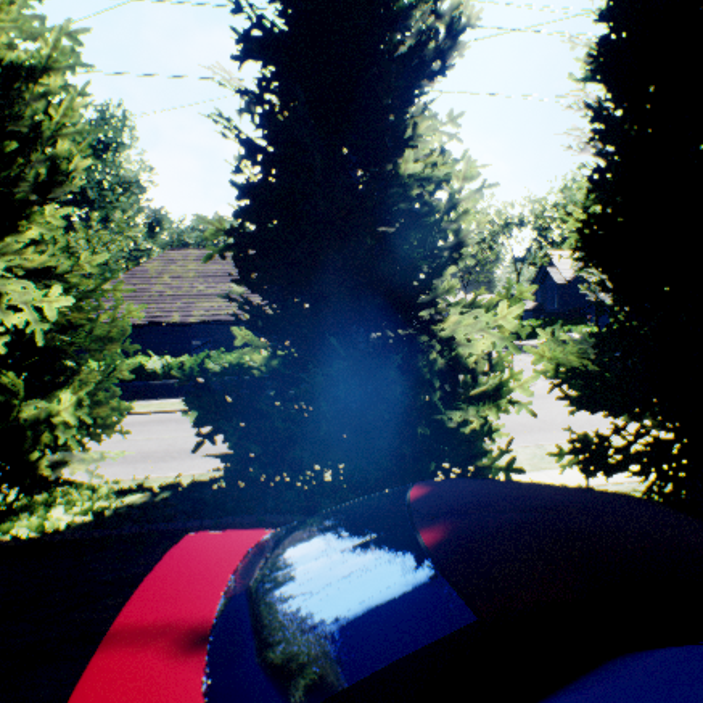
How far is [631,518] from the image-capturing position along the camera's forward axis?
2305 mm

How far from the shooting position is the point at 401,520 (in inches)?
89.9

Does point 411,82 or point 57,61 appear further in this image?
point 57,61

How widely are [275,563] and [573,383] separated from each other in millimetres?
7884

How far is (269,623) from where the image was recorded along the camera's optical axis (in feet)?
6.27

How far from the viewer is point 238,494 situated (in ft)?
21.0

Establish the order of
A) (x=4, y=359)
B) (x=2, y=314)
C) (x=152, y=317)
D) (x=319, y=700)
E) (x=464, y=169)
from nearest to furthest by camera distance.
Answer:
(x=319, y=700), (x=464, y=169), (x=2, y=314), (x=4, y=359), (x=152, y=317)

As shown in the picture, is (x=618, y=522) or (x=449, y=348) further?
(x=449, y=348)

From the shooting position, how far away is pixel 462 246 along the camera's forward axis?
699cm

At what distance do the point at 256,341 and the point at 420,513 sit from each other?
6.68 m

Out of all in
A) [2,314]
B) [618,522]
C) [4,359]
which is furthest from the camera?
[4,359]

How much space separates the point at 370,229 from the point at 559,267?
211 feet

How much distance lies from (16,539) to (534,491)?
5099 millimetres

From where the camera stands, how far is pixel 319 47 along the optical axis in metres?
5.97

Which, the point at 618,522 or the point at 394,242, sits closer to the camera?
the point at 618,522

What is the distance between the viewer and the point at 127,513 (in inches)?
241

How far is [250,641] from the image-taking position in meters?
1.86

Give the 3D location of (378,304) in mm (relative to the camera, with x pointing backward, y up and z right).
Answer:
(-6931, 654, 392)

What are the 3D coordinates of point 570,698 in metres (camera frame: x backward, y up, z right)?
(-1.50, -0.97, 0.62)

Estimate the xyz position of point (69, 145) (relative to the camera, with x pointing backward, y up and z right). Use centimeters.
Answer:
(-702, 278, -373)

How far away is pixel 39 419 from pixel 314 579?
5611 mm

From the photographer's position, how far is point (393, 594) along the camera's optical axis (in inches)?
71.2

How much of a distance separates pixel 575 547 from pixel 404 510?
2.42 ft
